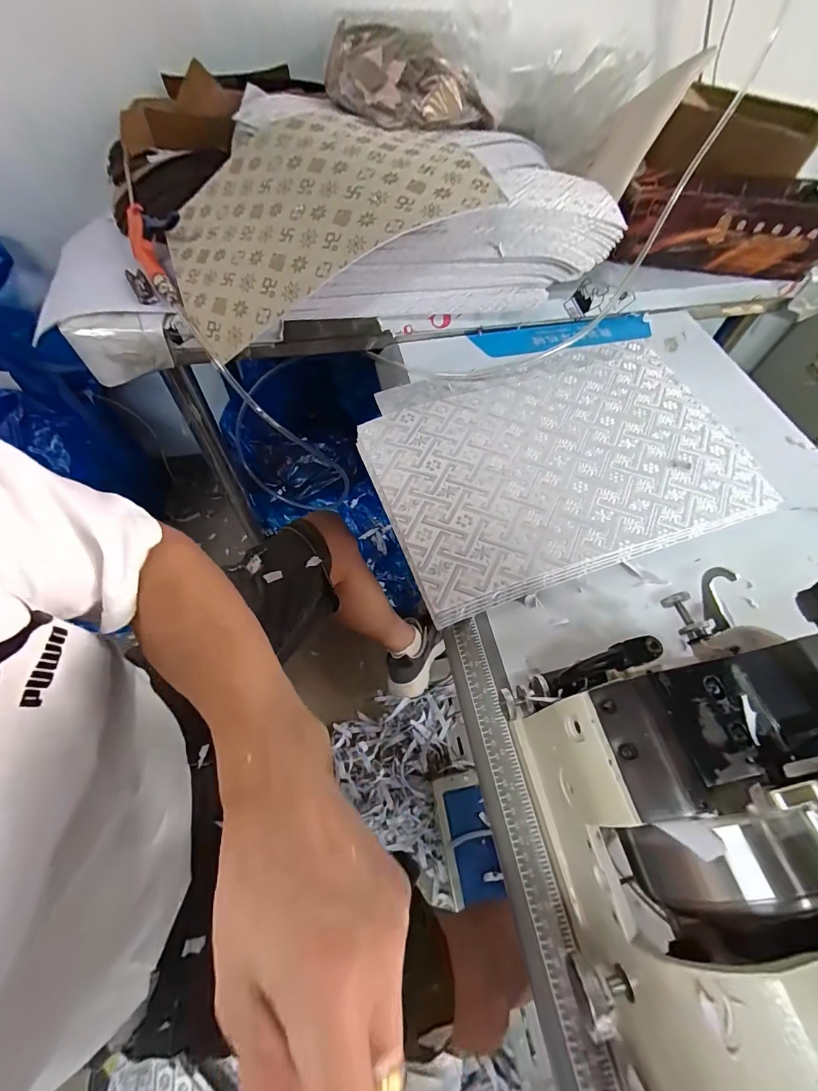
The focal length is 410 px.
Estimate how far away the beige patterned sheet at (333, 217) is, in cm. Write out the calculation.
Opposite edges: (184, 317), (469, 150)
True span ~ 43.2 cm
Span in pixels = sqrt((469 - 184)**2 + (317 - 150)**2) = 330 px
Distance = focal length * true span / span in pixels = 410 * 43.2 / 330 = 53.7 cm
